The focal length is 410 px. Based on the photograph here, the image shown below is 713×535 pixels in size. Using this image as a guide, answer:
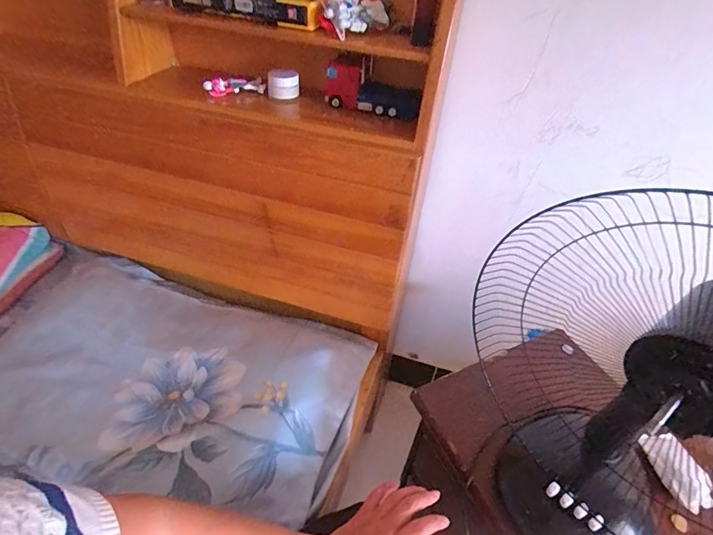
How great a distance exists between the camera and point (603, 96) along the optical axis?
25.69 inches

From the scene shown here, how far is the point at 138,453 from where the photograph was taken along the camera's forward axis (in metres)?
0.608

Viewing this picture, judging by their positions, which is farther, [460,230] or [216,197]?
[460,230]

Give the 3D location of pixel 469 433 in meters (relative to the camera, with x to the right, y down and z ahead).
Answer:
(0.170, 0.250, 0.622)

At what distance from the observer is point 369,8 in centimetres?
61.1

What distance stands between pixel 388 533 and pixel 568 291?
13.17 inches

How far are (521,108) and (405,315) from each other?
1.852 feet

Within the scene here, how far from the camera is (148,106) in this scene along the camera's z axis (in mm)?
750

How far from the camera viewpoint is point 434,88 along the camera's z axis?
56.4 cm

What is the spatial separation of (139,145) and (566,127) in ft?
2.498

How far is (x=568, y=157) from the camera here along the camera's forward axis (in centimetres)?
72.1

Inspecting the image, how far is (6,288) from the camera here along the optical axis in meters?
0.892

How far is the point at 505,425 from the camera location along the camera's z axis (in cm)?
62.0

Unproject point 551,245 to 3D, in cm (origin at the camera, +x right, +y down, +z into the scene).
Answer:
(19.7, -2.3, 41.6)

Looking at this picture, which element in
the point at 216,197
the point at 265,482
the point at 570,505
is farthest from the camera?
the point at 216,197

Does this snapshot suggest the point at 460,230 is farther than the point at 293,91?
Yes

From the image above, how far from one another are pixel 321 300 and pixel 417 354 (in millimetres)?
419

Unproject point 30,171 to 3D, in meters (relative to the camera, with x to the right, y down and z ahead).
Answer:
(-0.698, -0.205, 0.885)

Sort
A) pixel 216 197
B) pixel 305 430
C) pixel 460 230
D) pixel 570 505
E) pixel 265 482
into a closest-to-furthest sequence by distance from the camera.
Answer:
pixel 570 505 → pixel 265 482 → pixel 305 430 → pixel 216 197 → pixel 460 230

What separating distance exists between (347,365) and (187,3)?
659 mm

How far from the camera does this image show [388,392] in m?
1.239

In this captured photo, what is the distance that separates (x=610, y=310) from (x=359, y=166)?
0.392 meters
